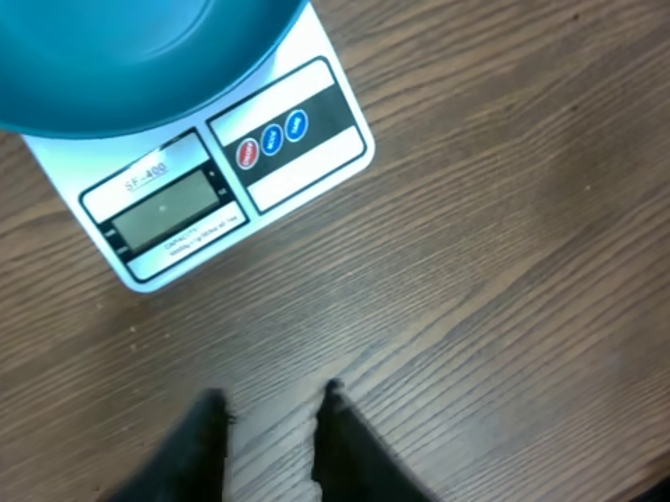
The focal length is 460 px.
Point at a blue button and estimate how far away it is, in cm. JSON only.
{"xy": [298, 119], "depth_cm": 22.9}
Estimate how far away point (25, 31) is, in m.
0.190
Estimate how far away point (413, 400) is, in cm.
28.8
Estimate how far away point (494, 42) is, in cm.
25.5
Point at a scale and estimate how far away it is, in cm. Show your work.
Position in the image: (173, 188)
Endpoints: (78, 218), (352, 91)
Size in pixels = sqrt((352 - 78)**2 + (218 - 91)**2) = 302 px
True size ~ 15.2 cm
Depth = focal length * true size / size in pixels = 460 * 15.2 / 302 = 23.2 cm
